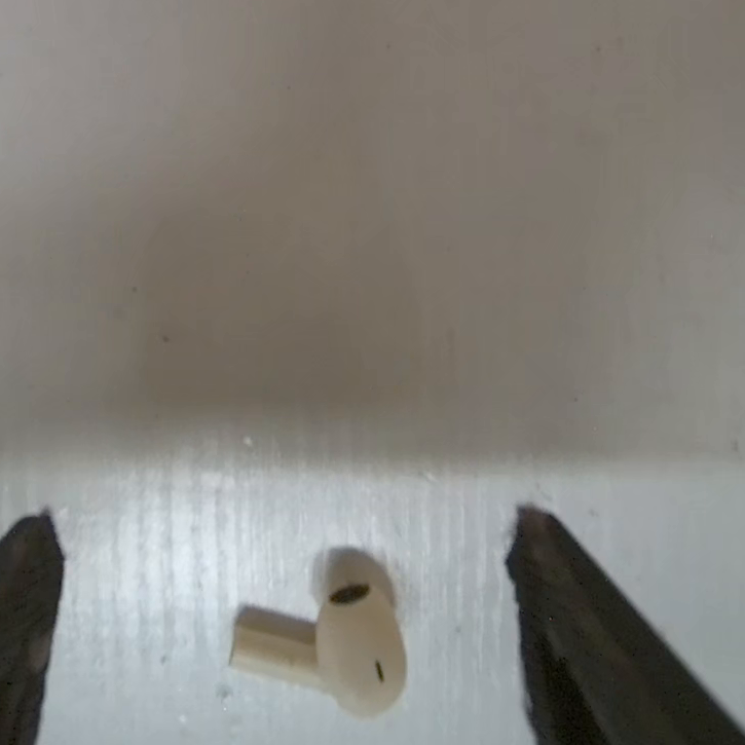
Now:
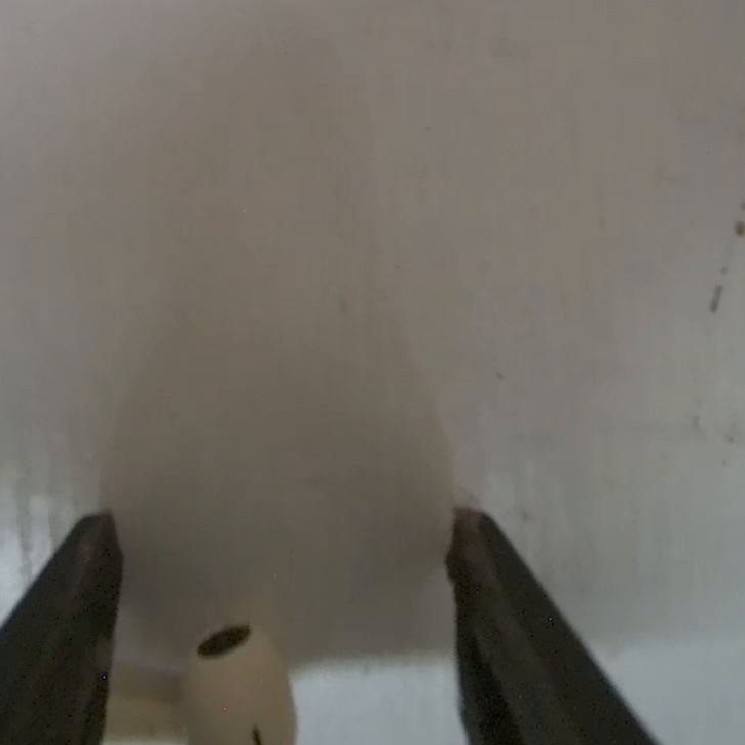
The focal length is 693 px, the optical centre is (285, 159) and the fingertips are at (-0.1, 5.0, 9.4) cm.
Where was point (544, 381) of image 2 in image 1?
[608, 406]
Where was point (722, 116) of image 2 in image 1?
out of view
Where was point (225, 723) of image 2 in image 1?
[353, 656]
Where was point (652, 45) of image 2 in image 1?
[707, 141]
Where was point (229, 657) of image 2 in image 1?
[354, 605]
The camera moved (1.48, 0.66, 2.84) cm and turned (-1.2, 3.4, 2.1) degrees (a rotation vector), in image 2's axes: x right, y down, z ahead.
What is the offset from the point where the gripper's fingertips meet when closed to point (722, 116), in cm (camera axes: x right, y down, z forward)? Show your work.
Same point in image 1: out of view, so can't triangulate
Estimated depth ≈ 9.8 cm
Right of the camera = (x - centre x) × depth / focal length = (722 - 285) × 9.8 / 693 = 6.2 cm
Down from the camera = (y - centre y) × depth / focal length = (116 - 159) × 9.8 / 693 = -0.6 cm
Offset = (right, down, depth) - fingertips = (6.2, -0.6, 9.8) - (-0.1, 5.0, 9.4) = (6.3, -5.6, 0.4) cm
Is that point where the fingertips would close? no
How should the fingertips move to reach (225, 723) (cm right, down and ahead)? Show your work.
Same point in image 1: (353, 656)
Lens distortion: small
Corrected for the turn = (353, 656) rotated by (1.2, -3.4, -2.1) degrees = (329, 630)
Disparity in x = 329 - 225 = 104 px
Pixels from centre = 329 - 285 = 44 px
Depth = (focal length × move right - pixels from centre × move ahead) / disparity = (693 × 1.48 - 44 × 2.84) / 104 = (1025.64 - 124.96) / 104 = 900.68 / 104 = 8.7 cm
Right of the camera ≈ -0.8 cm
Down from the camera ≈ 6.6 cm
Offset = (right, down, depth) - fingertips = (-0.8, 6.6, 8.7) - (-0.1, 5.0, 9.4) = (-0.7, 1.6, -0.7) cm
Is that point where the fingertips would close? maybe
